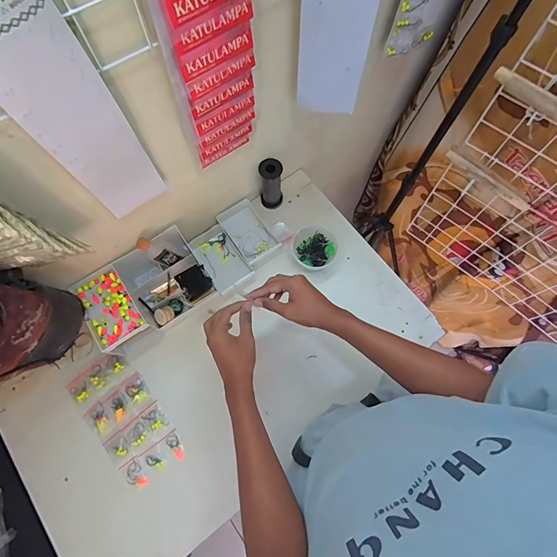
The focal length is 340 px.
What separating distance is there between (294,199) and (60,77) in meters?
0.54

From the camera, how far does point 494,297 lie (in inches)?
39.94

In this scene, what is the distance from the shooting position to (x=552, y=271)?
0.78 meters

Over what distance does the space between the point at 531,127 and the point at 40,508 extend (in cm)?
116.4

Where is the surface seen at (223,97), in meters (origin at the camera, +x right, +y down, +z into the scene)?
(-0.075, -0.246, 0.463)

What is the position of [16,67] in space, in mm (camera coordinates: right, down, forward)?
(-227, -183, 295)

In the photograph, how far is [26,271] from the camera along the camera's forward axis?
1.877ft

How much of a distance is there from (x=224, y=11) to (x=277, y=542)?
574 millimetres

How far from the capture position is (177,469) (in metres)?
0.62

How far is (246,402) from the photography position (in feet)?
1.56

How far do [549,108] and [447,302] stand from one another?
74.9cm

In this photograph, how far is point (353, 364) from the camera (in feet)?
2.19

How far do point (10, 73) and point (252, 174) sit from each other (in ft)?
1.56

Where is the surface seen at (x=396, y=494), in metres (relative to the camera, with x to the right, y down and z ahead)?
(0.096, 0.175, 0.276)

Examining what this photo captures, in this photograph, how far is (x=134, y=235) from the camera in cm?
63.3

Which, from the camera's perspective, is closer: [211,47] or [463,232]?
[211,47]

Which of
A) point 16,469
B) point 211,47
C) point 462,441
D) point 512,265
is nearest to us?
point 462,441

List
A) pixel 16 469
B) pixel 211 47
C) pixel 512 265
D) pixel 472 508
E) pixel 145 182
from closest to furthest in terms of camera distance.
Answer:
pixel 472 508 < pixel 211 47 < pixel 145 182 < pixel 16 469 < pixel 512 265

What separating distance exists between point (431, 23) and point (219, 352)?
674 millimetres

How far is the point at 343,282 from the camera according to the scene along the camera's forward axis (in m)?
0.73

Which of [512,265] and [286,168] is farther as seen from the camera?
[512,265]

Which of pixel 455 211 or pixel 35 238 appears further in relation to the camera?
pixel 455 211

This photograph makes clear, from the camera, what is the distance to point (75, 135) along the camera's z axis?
37.9 cm
